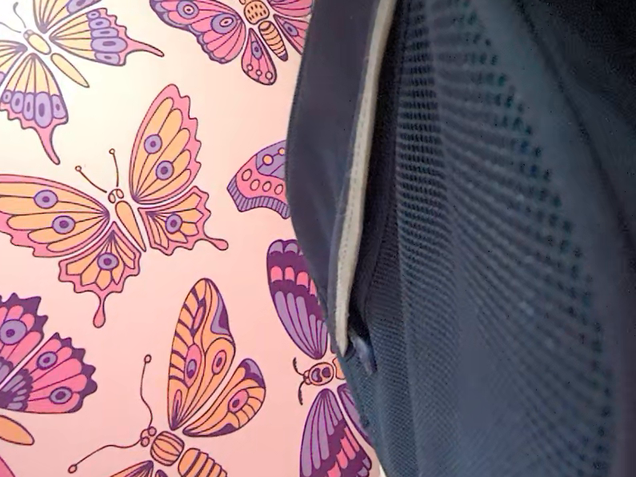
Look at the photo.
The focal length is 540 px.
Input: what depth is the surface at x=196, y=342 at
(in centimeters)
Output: approx. 69.4 centimeters
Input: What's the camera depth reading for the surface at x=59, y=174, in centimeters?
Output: approx. 69.4 centimeters
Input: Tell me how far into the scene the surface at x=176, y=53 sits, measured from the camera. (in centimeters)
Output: approx. 72.3 centimeters
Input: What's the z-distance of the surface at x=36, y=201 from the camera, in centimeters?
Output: approx. 68.9 centimeters
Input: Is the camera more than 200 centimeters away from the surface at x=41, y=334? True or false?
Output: false
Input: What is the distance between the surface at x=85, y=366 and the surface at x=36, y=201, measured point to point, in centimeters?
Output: approx. 18.2 centimeters
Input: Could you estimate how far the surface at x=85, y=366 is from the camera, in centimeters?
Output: approx. 67.9 centimeters
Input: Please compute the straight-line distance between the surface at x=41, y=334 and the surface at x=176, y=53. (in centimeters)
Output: approx. 33.9 centimeters
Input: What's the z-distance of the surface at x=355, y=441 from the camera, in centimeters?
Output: approx. 70.6 centimeters
